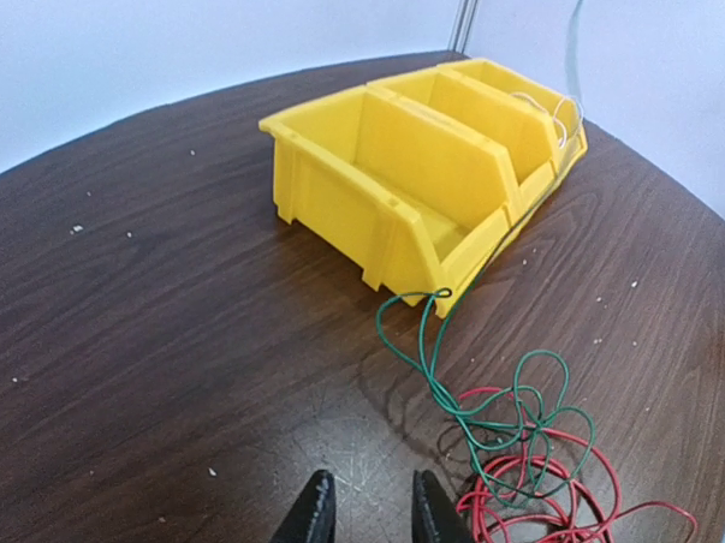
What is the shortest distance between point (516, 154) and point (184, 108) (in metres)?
0.388

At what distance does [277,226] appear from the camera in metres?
0.315

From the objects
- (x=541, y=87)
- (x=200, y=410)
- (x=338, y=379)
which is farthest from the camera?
(x=541, y=87)

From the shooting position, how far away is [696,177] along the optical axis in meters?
0.525

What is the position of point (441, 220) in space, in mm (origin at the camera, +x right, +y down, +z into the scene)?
(68, -44, 342)

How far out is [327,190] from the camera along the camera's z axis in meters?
0.272

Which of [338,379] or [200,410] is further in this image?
[338,379]

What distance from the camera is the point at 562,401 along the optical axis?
23.9cm

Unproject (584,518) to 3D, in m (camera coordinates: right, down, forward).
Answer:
(0.131, 0.146, 0.184)

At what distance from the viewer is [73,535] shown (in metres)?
0.144

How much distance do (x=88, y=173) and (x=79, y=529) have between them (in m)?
0.326

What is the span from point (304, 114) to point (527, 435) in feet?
0.893

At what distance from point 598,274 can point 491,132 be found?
7.23 inches

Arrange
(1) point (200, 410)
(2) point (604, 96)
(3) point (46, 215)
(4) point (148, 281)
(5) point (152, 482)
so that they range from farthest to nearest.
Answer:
(2) point (604, 96) > (3) point (46, 215) > (4) point (148, 281) > (1) point (200, 410) > (5) point (152, 482)

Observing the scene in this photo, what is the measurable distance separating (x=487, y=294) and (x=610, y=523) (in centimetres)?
18.3

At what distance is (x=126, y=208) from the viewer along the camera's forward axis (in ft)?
1.013

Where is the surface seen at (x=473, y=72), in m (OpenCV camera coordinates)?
(0.138, -0.251, 0.456)

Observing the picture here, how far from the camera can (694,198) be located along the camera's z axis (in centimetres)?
49.8

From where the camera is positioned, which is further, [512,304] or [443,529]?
[512,304]

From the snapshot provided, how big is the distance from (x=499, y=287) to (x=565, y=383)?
0.091 m

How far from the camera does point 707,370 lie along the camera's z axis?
0.881ft

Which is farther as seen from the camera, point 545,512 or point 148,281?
point 148,281

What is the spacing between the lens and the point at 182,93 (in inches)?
18.44
